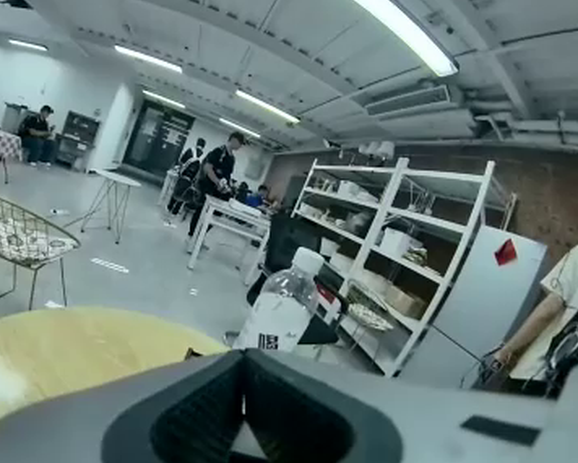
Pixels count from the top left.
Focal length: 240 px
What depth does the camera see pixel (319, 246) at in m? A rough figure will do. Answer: 1.8 m
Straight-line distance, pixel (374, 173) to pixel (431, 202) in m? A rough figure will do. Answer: 0.8 m
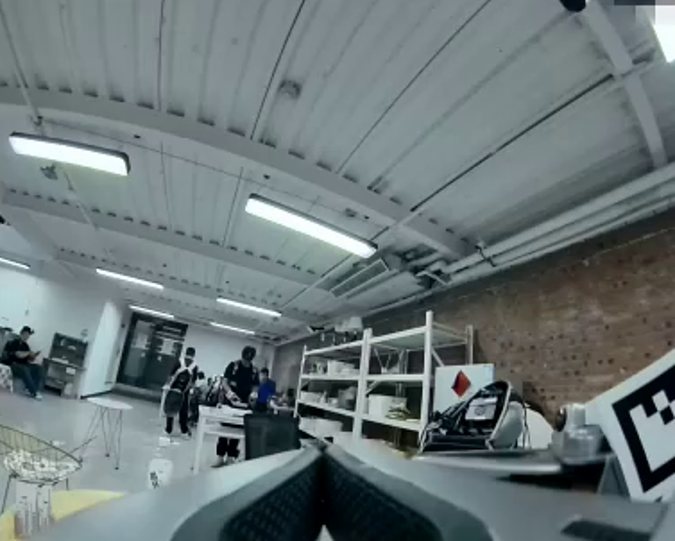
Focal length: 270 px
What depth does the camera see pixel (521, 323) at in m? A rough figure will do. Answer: 2.2 m
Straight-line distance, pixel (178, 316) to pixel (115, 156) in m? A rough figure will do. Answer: 4.1 m
